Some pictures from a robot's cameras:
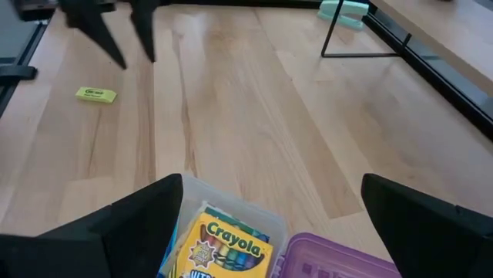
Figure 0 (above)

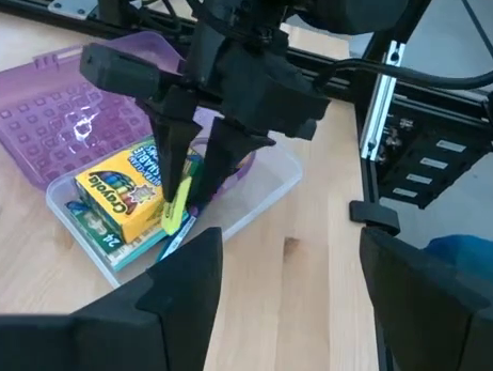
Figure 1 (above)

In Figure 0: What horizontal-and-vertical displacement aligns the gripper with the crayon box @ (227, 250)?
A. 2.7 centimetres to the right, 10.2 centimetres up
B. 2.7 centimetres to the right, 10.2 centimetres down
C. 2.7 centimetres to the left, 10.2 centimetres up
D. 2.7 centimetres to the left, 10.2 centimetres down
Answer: D. 2.7 centimetres to the left, 10.2 centimetres down
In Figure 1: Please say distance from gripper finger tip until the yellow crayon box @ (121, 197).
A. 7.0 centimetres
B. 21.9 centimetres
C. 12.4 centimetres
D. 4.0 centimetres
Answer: B. 21.9 centimetres
